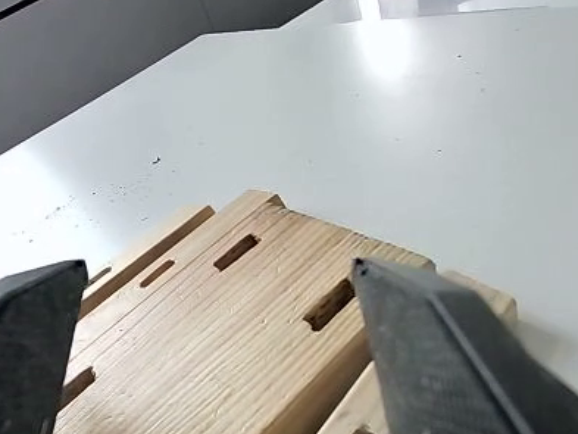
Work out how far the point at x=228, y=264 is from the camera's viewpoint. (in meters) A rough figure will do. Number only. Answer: 0.29
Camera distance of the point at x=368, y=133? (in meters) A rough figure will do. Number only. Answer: 0.41
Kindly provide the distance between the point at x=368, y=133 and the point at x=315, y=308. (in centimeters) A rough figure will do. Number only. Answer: 22
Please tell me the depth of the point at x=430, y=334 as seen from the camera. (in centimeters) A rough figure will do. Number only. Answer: 7
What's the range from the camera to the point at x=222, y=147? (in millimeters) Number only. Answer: 490
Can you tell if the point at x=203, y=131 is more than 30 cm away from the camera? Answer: yes
